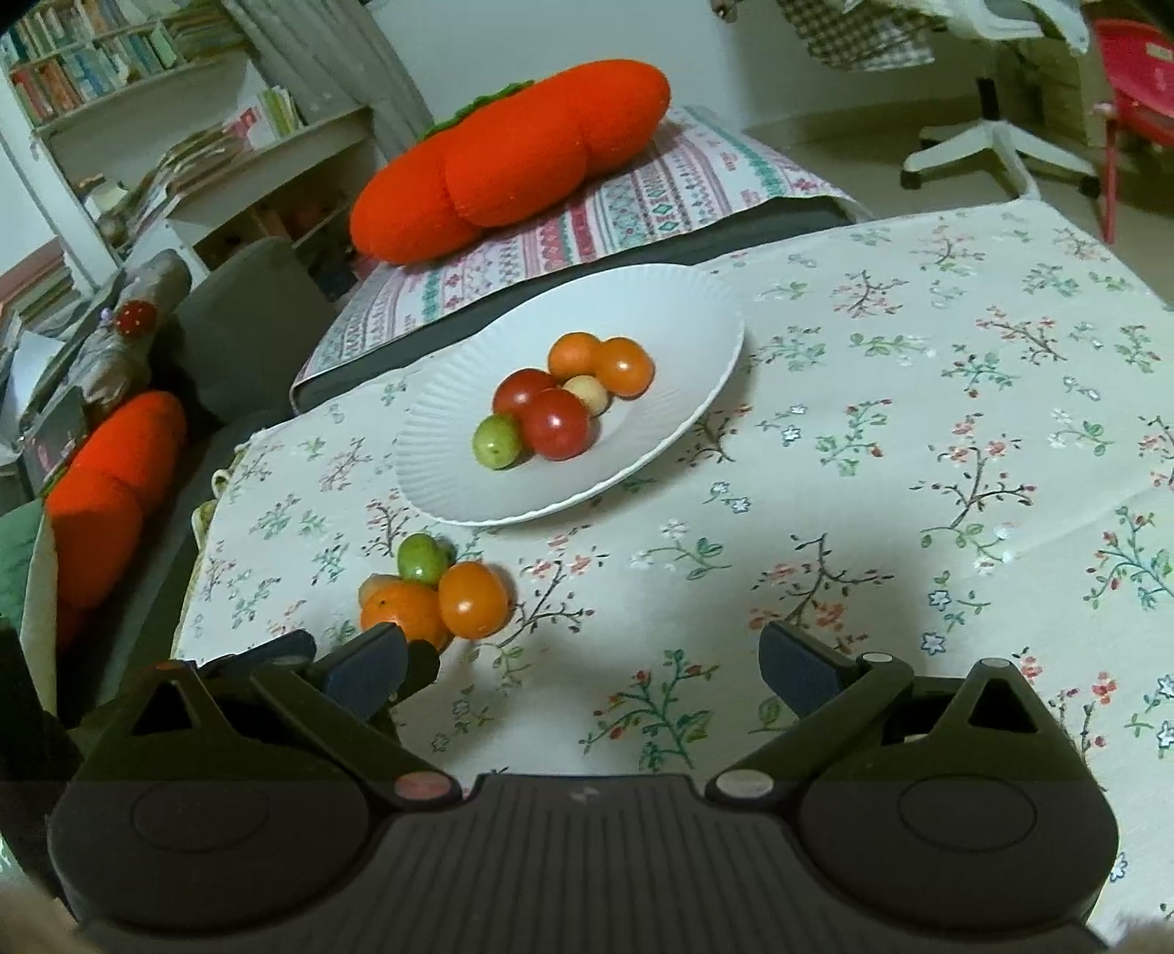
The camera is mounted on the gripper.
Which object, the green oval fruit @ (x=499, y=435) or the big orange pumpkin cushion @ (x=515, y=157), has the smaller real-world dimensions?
green oval fruit
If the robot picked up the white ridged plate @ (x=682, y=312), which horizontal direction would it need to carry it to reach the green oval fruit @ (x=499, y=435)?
left
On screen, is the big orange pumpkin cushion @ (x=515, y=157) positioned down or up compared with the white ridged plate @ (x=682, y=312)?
up
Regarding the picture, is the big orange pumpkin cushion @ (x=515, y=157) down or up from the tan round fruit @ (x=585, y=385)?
up
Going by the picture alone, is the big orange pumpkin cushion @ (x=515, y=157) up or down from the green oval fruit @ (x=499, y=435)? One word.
up
